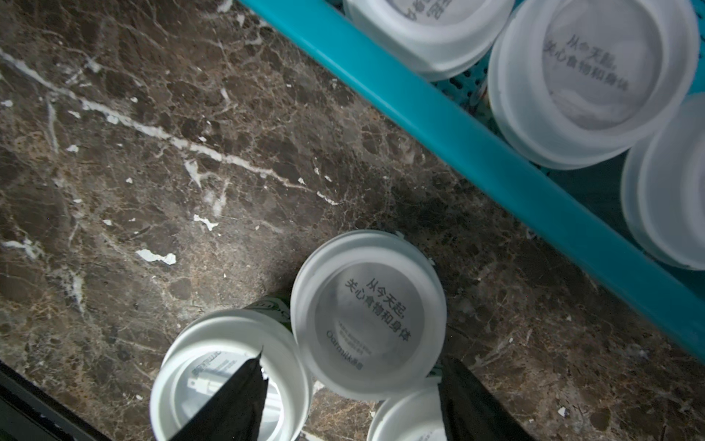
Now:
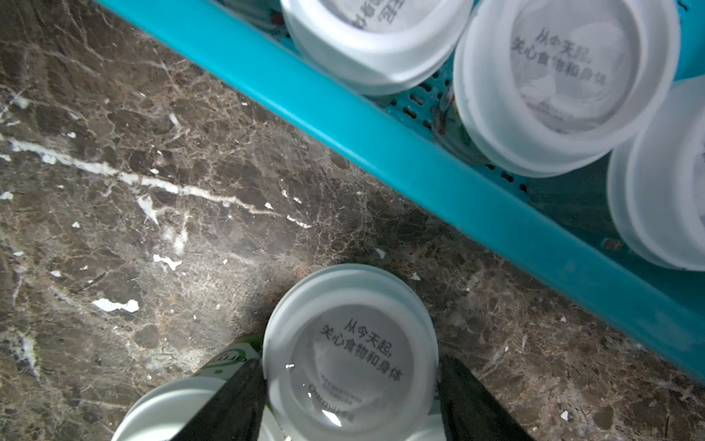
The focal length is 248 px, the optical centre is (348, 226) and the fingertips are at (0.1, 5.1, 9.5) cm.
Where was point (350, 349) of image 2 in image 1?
[368, 305]
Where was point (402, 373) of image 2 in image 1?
[411, 334]
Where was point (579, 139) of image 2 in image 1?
[599, 134]
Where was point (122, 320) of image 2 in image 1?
[160, 270]
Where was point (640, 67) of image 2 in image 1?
[660, 74]
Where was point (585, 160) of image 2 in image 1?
[603, 156]
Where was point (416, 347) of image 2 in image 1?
[427, 311]
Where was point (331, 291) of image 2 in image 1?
[358, 248]
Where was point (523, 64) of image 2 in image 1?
[553, 64]
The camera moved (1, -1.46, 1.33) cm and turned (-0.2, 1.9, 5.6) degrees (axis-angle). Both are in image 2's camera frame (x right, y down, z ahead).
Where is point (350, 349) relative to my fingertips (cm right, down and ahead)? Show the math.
Match in image 1: (368, 305)
Lens distortion: small
With the camera's turn undone = (368, 305) rotated by (0.2, -1.9, -5.6) degrees = (367, 302)
Shift in y = 302 − 349 = -47 px
Pixels from centre = 302 − 226 = 76 px
Depth = (focal length × move down − pixels from centre × move ahead) / shift = (248 × (-1.46) − 76 × 1.33) / (-47) = (-362.08 − 101.08) / (-47) = -463.16 / (-47) = 9.9 cm
Right of the camera ≈ 0.1 cm
Down from the camera ≈ 4.6 cm
From the fingertips = (right, down, depth) − fingertips = (0.1, 4.6, 9.9) − (0.1, 5.1, 9.5) = (0.0, -0.5, 0.4) cm
Between the fingers? maybe
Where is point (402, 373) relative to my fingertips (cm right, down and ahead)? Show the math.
Match in image 1: (411, 334)
Lens distortion: small
With the camera's turn undone = (411, 334) rotated by (0.2, -1.9, -5.6) degrees = (412, 326)
Shift in y = 326 − 373 = -47 px
Pixels from centre = 326 − 226 = 100 px
Depth = (focal length × move down − pixels from centre × move ahead) / shift = (248 × (-1.46) − 100 × 1.33) / (-47) = (-362.08 − 133) / (-47) = -495.08 / (-47) = 10.5 cm
Right of the camera ≈ 2.3 cm
Down from the camera ≈ 5.8 cm
From the fingertips = (right, down, depth) − fingertips = (2.3, 5.8, 10.5) − (0.1, 5.1, 9.5) = (2.2, 0.7, 1.0) cm
Between the fingers? maybe
